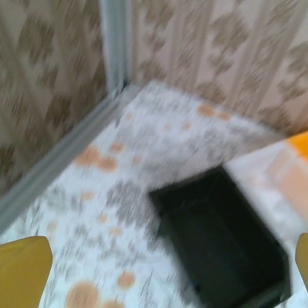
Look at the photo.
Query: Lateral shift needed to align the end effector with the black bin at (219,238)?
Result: right by 2.8 inches
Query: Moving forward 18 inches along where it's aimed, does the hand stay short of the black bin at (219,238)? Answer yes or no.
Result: no
